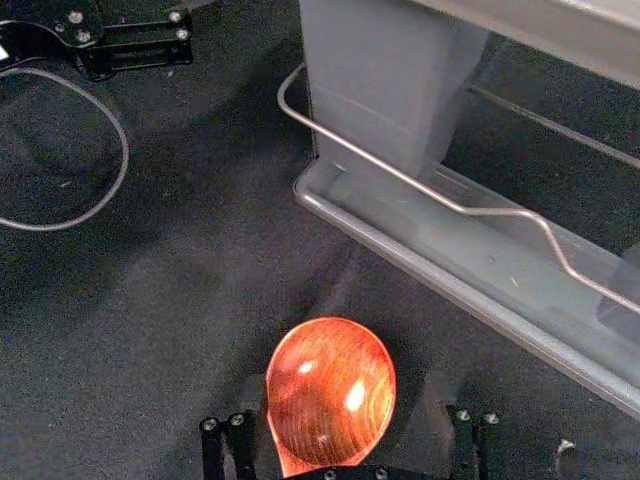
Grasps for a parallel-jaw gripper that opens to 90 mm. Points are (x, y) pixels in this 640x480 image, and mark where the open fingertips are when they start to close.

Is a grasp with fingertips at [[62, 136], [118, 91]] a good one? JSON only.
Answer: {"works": true}

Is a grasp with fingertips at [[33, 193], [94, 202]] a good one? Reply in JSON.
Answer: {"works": false, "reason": "misses"}

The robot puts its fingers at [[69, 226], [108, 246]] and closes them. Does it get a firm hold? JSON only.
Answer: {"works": true}

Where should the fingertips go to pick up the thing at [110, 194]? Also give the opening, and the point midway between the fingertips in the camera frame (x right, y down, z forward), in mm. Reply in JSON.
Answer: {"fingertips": [[71, 212], [133, 226]], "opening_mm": 46, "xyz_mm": [-138, -14, 248]}

